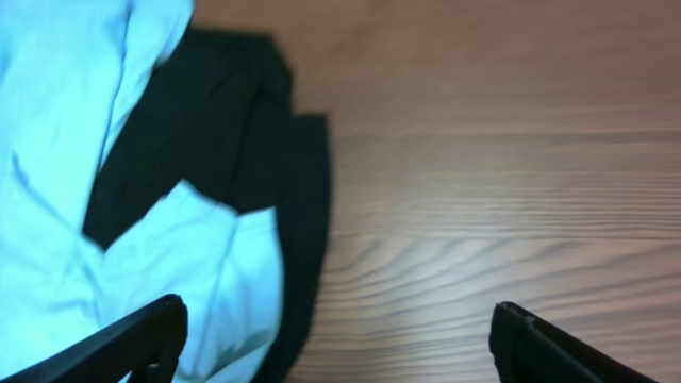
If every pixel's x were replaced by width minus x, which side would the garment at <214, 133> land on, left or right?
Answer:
Right.
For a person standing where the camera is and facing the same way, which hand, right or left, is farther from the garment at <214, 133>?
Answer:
Right.
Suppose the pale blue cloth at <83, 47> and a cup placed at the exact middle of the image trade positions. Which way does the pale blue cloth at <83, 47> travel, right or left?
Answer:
Right.
